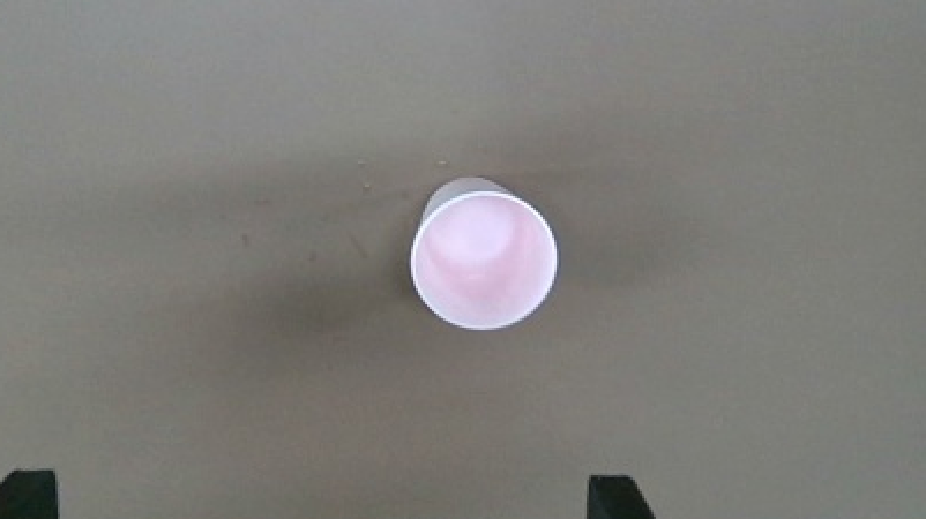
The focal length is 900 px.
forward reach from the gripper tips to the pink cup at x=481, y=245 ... 15in
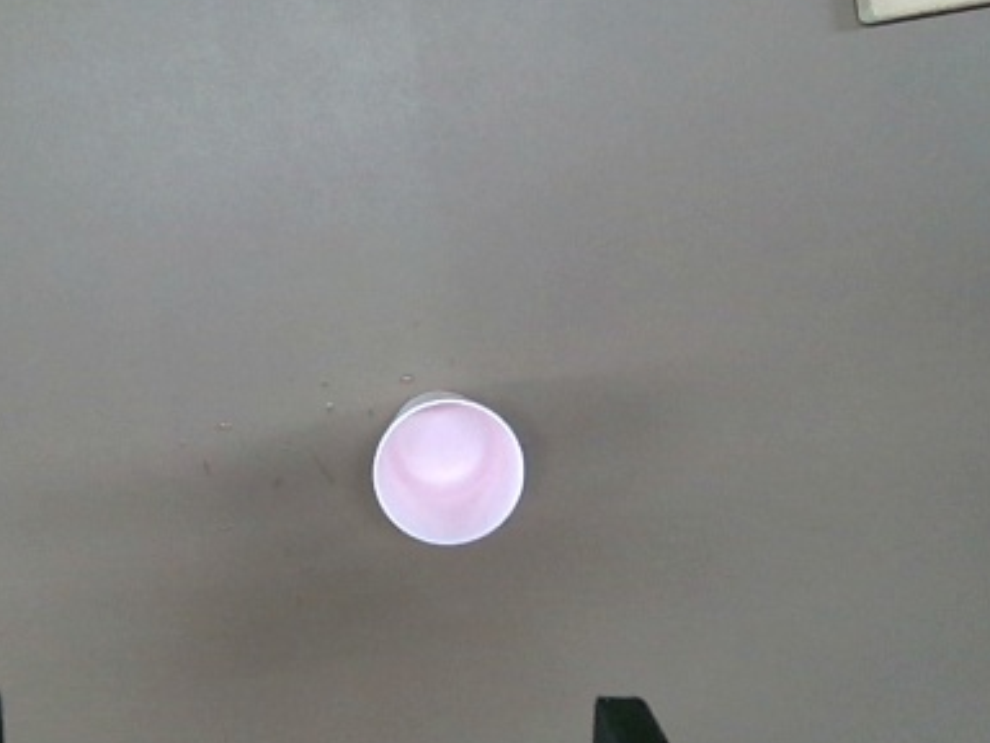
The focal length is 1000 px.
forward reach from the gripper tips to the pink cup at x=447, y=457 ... 17in
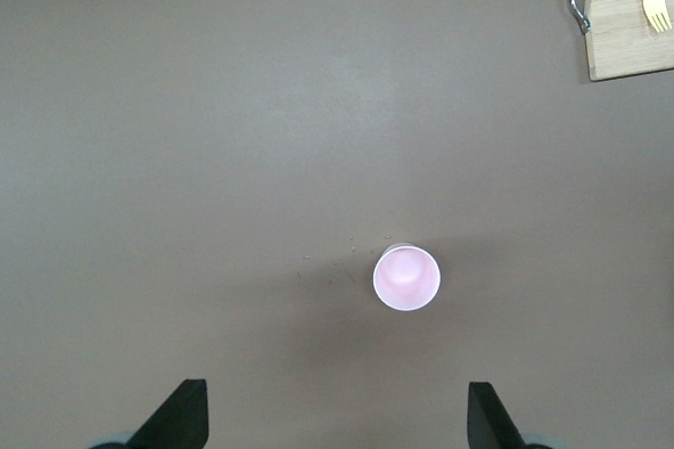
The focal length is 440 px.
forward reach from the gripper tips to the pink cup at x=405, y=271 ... 17in
